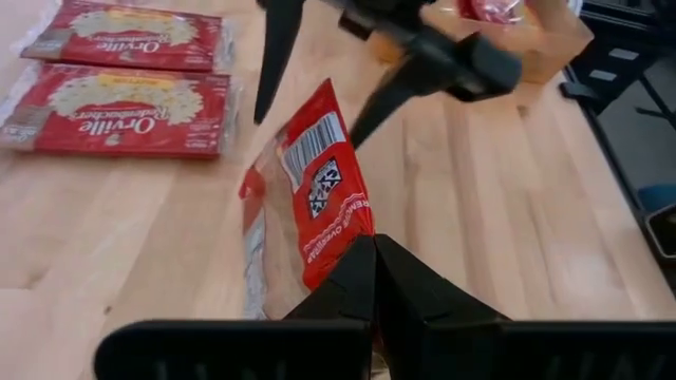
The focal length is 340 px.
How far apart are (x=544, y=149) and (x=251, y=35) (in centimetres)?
35.6

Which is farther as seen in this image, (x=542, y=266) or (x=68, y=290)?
(x=542, y=266)

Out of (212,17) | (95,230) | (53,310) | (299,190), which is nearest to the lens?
(299,190)

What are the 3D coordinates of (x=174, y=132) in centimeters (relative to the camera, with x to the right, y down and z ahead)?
(-13.8, -5.1, 28.3)

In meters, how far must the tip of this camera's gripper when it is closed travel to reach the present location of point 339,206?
0.027

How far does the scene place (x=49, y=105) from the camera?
277 millimetres

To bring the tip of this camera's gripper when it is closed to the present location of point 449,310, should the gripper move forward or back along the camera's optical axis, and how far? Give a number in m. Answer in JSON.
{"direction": "back", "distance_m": 0.050}

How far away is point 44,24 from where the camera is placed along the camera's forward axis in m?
0.349

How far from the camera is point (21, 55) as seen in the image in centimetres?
30.6

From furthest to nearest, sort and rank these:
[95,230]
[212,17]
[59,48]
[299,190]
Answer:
[212,17], [59,48], [95,230], [299,190]

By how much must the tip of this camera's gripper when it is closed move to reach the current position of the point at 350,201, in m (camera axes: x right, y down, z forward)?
(-0.007, -0.016, 0.017)

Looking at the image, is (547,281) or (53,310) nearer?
(53,310)

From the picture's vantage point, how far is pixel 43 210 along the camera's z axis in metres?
0.240

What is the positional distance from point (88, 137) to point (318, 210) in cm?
23.7

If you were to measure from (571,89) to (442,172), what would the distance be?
0.259 m

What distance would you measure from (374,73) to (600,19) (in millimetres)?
436

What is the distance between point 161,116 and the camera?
0.951 ft

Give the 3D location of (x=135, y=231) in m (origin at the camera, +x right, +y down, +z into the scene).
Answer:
(-0.146, 0.027, 0.242)

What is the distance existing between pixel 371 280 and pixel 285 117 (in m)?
0.282

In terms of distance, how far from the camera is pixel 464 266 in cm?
27.0

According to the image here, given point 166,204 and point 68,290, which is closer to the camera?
point 68,290

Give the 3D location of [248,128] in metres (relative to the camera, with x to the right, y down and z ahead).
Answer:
(-0.085, -0.061, 0.316)

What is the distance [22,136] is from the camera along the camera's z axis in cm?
26.0

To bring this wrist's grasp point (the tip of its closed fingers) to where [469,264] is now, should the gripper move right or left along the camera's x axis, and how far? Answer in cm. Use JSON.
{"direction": "right", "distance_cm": 9.2}

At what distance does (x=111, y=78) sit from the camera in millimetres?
305

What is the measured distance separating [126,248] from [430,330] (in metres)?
0.243

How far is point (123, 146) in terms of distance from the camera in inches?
10.54
